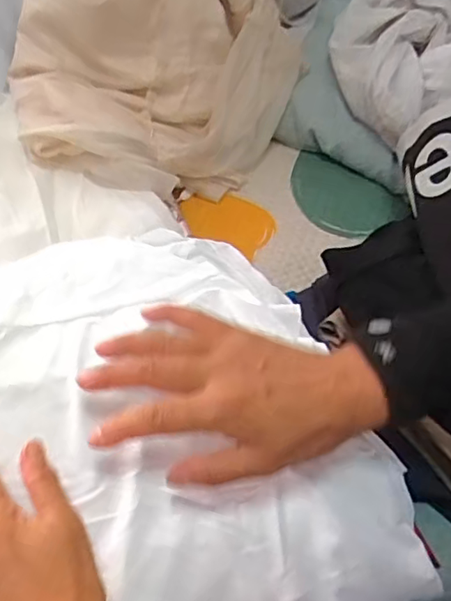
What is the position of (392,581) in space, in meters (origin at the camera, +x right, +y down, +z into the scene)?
(0.094, 0.162, 0.320)

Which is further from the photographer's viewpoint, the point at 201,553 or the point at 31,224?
the point at 31,224

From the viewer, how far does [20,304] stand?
0.38 metres

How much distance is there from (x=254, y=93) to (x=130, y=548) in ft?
1.74

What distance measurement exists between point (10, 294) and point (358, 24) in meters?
0.50

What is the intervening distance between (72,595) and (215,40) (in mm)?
583

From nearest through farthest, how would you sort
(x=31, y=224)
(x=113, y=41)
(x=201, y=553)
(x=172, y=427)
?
(x=172, y=427) < (x=201, y=553) < (x=31, y=224) < (x=113, y=41)

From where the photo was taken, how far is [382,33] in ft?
2.18

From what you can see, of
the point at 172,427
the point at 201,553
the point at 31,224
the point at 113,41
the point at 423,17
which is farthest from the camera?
the point at 423,17

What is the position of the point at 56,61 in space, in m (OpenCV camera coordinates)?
(-0.185, -0.257, 0.602)

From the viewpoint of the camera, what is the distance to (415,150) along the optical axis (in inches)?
22.69

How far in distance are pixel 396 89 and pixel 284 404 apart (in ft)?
1.51

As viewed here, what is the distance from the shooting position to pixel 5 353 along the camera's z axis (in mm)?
345

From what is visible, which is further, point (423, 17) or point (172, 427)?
point (423, 17)

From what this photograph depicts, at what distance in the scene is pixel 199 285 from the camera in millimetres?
395

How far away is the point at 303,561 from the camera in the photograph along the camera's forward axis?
1.040 feet

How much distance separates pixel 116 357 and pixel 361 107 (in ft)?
1.56

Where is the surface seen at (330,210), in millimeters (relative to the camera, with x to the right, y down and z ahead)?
(113, -97, 646)

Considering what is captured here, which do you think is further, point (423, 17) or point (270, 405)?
point (423, 17)

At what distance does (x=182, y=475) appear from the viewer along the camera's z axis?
11.40 inches

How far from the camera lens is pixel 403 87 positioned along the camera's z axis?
629 mm

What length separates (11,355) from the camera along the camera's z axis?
34.6 centimetres

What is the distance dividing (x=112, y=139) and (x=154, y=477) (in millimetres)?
381
